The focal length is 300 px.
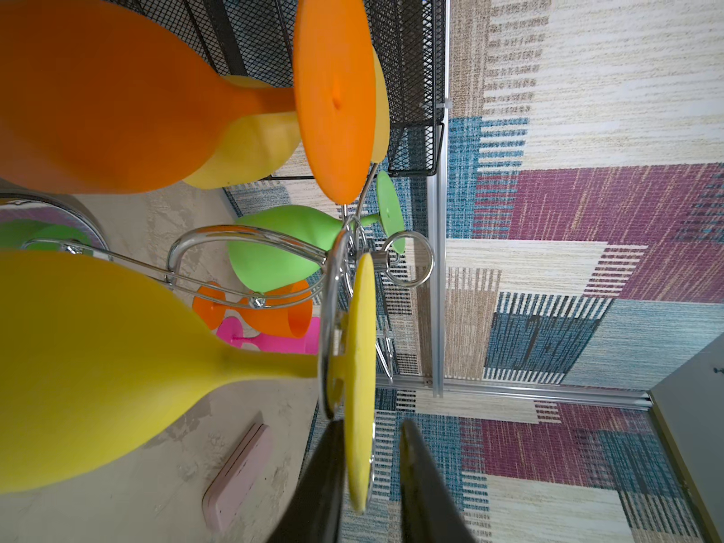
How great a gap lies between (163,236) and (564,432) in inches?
39.81

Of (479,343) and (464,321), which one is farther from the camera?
(479,343)

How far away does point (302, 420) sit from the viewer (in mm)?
849

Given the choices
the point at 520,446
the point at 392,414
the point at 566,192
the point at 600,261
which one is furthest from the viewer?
the point at 392,414

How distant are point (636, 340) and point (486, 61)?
2.198ft

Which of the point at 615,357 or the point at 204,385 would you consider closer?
the point at 204,385

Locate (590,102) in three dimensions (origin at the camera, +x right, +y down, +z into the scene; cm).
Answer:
(28.8, -19.9, 36.4)

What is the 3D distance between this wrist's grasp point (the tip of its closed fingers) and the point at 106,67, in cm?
17.7

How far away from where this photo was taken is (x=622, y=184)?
428mm

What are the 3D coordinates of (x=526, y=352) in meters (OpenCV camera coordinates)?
(0.425, 0.194, 0.771)

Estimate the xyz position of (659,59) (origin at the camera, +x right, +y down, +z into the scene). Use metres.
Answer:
(0.333, -0.222, 0.319)

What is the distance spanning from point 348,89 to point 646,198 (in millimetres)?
536

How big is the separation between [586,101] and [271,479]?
86.9cm

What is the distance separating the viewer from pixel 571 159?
42.1cm

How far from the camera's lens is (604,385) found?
810 mm

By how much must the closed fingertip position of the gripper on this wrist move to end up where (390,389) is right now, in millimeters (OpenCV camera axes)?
(88, 308, 891)

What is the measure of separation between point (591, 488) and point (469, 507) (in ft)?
0.977

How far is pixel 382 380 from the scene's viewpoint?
1.004 metres

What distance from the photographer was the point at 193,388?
0.331 feet

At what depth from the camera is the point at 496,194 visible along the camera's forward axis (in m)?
0.487

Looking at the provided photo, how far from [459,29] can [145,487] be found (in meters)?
0.663

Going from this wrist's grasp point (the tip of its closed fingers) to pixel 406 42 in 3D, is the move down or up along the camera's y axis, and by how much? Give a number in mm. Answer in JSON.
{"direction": "up", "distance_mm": 292}

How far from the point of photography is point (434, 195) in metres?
0.454

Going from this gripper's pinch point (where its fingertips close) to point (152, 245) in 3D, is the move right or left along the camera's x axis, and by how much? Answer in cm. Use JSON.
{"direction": "left", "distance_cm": 27.9}

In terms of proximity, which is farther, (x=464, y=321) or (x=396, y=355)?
(x=396, y=355)

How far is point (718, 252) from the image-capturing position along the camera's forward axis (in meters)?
0.470

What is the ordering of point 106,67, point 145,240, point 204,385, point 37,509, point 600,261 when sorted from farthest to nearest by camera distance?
point 600,261 → point 145,240 → point 37,509 → point 106,67 → point 204,385
